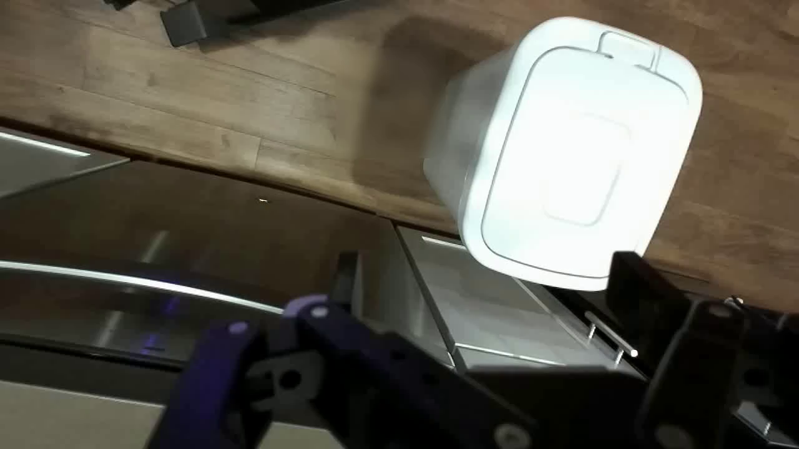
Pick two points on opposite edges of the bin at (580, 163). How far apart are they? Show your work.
Actual size ≈ 38.1 cm
Opposite edges: (506, 274), (603, 24)
Size in pixels = √((603 - 506)² + (274 - 24)²) = 268 px
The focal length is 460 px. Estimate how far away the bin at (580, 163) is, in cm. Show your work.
Distance from the camera = focal length × actual size / size in pixels = 460 × 38.1 / 268 = 65.4 cm
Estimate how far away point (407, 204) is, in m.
1.256
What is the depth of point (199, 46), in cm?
109.0
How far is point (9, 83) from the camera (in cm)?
105.2
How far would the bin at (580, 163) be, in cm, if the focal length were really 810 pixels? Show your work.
Distance from the camera = focal length × actual size / size in pixels = 810 × 38.1 / 268 = 115.2 cm
